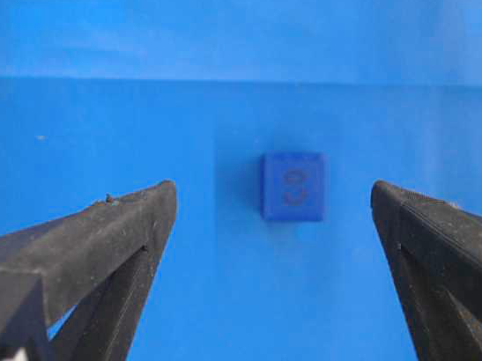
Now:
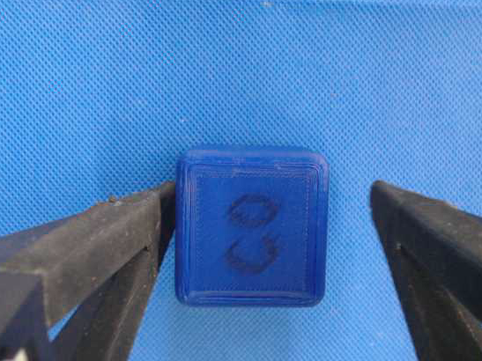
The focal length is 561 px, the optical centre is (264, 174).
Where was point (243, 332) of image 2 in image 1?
[286, 249]
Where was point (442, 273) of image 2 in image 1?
on the gripper
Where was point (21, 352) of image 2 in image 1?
on the gripper
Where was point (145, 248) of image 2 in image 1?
on the gripper
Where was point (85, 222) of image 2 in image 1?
on the gripper
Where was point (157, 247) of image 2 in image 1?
on the gripper
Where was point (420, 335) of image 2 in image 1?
on the gripper
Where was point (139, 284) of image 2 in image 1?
on the gripper
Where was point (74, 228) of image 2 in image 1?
on the gripper
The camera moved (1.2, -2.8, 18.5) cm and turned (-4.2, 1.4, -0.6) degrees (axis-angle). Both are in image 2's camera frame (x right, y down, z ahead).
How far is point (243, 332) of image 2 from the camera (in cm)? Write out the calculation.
In image 1: (286, 249)
Lens distortion: small
Without the rotation = (286, 249) rotated by (4.2, -1.4, 0.6) degrees = (272, 208)
Parallax in y = 208 - 332 = -124 px
Pixels from centre = 208 - 174 = 34 px
Depth = (focal length · move down - pixels from centre · move ahead) / parallax = (561 · (-2.8) - 34 · 18.5) / (-124) = (-1570.8 - 629) / (-124) = -2199.8 / (-124) = 17.7 cm
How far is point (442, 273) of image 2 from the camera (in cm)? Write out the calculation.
In image 1: it moves with the camera, so can't triangulate
Depth ≈ 11.1 cm
